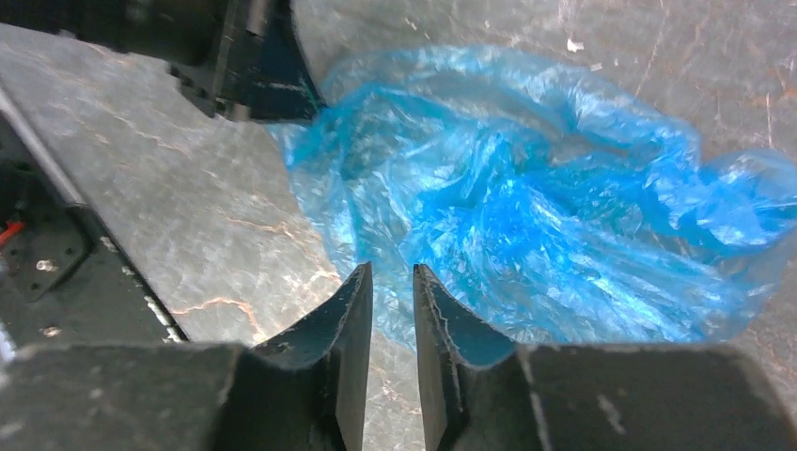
<question>Do I correct left or right to get aligned with the trash bag at x=482, y=166?
(a) left (b) right</question>
<answer>b</answer>
<question>how far ahead along the gripper direction is the trash bag at x=482, y=166
(a) 24 cm (b) 10 cm (c) 6 cm (d) 16 cm</question>
<answer>b</answer>
